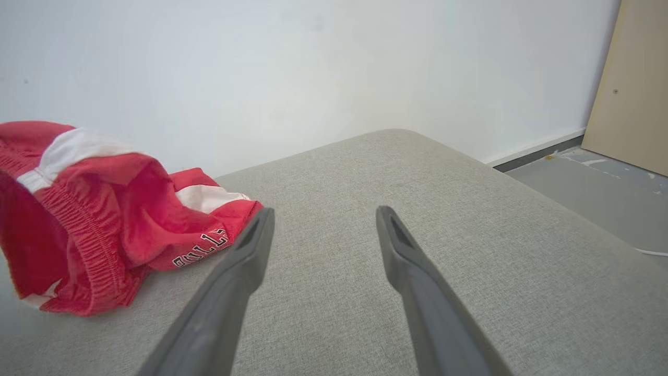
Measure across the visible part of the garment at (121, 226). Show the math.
Physical size: about 13.9 cm
Opposite edges: (110, 308), (133, 150)
Size in pixels = sqrt((133 - 110)^2 + (308 - 150)^2) = 160 px
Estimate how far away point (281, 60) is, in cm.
54.3
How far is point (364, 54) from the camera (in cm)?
57.8
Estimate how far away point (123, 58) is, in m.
0.47
